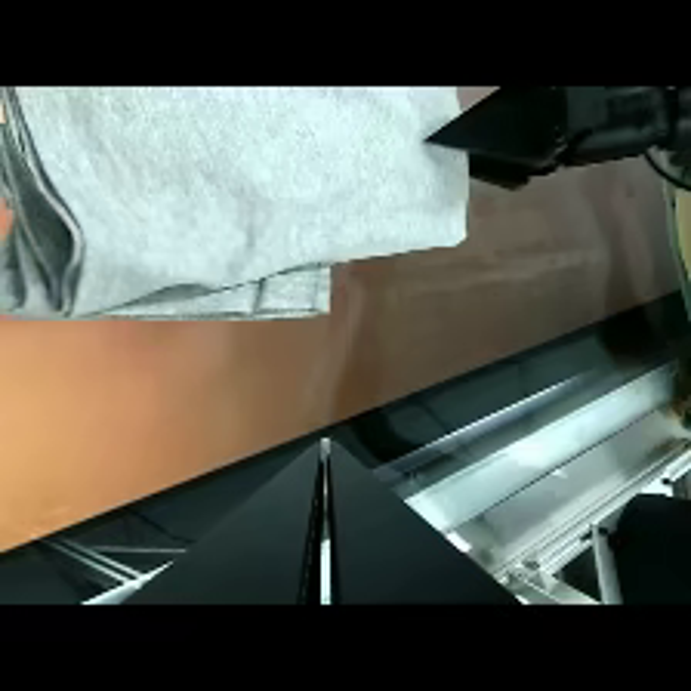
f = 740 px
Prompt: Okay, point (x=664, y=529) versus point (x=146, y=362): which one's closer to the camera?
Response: point (x=146, y=362)

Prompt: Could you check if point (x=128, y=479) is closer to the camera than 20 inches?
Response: yes

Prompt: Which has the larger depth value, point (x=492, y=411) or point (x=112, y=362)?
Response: point (x=492, y=411)

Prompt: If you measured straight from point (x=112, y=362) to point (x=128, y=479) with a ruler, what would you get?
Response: roughly 2.5 inches

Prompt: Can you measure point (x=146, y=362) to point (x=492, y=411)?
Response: roughly 12.9 inches

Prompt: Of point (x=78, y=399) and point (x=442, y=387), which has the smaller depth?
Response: point (x=78, y=399)

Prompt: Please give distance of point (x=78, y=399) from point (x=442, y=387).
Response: roughly 11.7 inches

